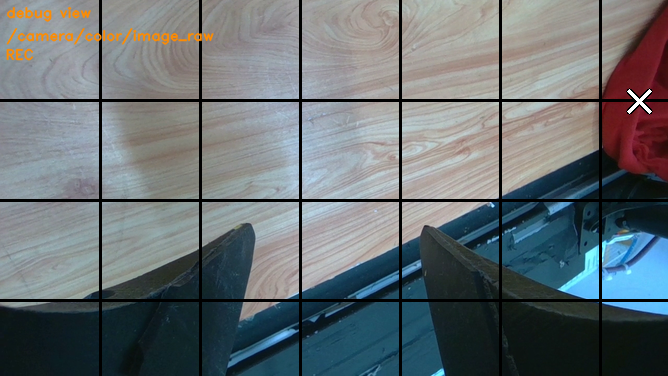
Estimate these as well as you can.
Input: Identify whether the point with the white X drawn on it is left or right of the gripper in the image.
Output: Right.
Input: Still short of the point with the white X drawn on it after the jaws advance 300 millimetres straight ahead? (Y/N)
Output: N.
